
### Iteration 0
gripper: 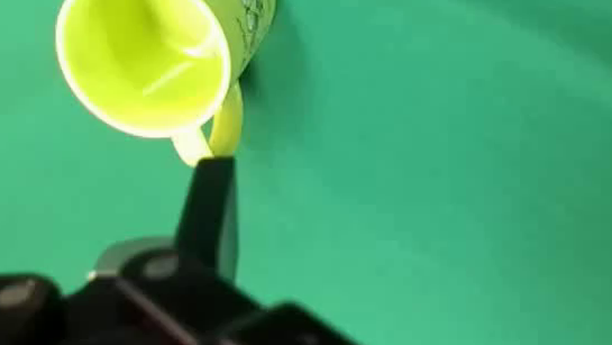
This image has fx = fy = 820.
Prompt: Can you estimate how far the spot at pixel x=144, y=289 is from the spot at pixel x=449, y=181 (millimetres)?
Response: 390mm


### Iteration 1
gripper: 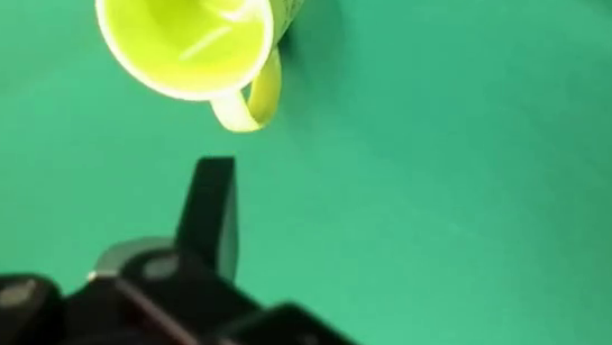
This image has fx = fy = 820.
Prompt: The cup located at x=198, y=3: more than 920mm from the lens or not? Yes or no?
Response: No

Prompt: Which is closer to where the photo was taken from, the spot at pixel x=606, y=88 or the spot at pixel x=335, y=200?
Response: The spot at pixel x=606, y=88

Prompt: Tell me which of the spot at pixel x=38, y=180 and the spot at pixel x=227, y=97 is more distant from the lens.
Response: The spot at pixel x=38, y=180

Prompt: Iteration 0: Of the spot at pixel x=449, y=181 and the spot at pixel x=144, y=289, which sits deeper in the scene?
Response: The spot at pixel x=449, y=181

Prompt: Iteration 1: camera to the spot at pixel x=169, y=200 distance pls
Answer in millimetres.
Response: 553mm


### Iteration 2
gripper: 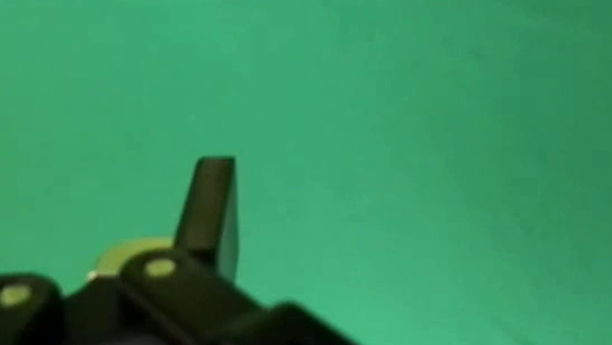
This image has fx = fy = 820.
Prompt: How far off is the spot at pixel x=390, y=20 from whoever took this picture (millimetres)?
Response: 358mm


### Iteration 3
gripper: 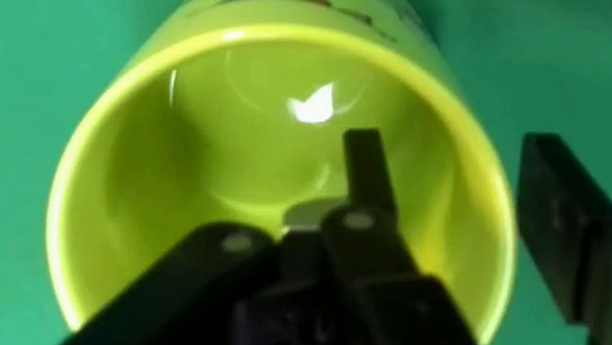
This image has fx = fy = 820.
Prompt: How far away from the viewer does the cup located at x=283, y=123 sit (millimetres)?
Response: 239mm

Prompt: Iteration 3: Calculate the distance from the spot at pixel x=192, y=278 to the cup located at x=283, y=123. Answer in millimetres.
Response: 130mm

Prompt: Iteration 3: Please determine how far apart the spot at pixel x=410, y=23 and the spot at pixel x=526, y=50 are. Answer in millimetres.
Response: 56mm

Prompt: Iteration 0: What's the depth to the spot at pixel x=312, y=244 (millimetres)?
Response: 530mm

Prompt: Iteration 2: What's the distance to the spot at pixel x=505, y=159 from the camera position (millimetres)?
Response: 405mm

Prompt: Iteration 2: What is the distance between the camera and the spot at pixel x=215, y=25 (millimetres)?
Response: 364mm

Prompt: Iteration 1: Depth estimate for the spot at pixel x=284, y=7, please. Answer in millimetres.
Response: 394mm

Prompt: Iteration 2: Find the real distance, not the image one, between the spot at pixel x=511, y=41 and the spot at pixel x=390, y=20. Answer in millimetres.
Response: 55mm

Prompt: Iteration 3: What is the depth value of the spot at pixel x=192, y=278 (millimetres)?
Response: 112mm

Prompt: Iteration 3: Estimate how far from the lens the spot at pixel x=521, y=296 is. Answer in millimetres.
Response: 261mm

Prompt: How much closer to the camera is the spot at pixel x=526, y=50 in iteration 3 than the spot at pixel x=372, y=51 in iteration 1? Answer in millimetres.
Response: 232mm

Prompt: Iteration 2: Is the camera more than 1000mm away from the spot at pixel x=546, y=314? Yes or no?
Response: No

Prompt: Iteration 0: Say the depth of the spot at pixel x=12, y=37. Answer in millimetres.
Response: 498mm

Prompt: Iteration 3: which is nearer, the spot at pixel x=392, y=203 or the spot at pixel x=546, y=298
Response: The spot at pixel x=392, y=203

